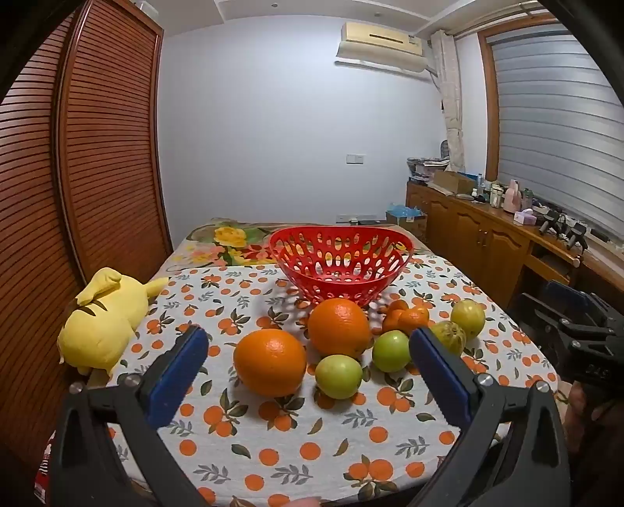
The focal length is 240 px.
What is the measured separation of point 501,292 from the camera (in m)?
1.14

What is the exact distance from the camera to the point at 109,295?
523 mm

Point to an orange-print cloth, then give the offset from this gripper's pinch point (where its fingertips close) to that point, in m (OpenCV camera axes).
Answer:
(296, 452), offset (-0.013, 0.159, 0.050)

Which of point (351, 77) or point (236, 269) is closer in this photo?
point (236, 269)

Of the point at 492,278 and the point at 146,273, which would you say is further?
the point at 492,278

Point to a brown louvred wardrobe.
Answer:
[98, 156]

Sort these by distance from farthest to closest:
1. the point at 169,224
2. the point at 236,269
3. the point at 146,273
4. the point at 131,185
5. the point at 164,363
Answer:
the point at 169,224 → the point at 146,273 → the point at 131,185 → the point at 236,269 → the point at 164,363

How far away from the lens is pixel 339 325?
10.68 inches

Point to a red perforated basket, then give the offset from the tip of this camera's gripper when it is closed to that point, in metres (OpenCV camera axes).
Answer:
[343,269], offset (0.071, -0.013, 0.374)

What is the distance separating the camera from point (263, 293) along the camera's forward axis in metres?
0.44

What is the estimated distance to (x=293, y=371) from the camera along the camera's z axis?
0.22 meters

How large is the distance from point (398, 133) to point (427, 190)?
2.231ft

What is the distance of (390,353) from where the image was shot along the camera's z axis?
257 millimetres

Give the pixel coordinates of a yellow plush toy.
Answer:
(101, 319)

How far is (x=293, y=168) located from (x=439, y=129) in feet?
5.44

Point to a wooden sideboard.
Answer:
[487,229]

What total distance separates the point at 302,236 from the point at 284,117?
188.3 centimetres

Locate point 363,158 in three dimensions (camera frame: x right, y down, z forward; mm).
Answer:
(522, -978, 2155)

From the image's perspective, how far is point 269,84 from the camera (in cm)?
173.1

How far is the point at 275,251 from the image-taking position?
1.223 feet

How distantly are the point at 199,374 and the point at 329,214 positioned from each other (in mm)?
2219

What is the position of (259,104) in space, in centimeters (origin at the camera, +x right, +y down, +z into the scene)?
(-45.5, -139.8, 181.5)
